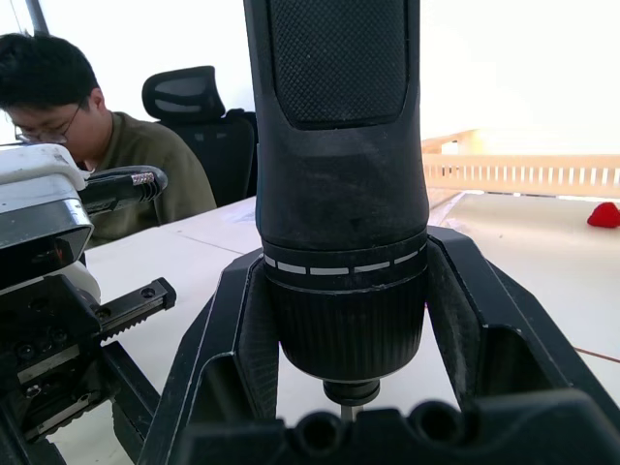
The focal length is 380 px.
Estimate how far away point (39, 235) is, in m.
0.090
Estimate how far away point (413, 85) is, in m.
0.070
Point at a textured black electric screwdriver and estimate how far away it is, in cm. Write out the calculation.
Position in the image: (343, 208)
Edge pixels: (258, 205), (426, 198)
Size in the image = sqrt((426 - 258)**2 + (205 - 198)**2) = 168 px
Physical size ~ 3.4 cm
Depth = focal length * physical size / size in the image = 380 * 3.4 / 168 = 7.7 cm
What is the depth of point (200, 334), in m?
0.066
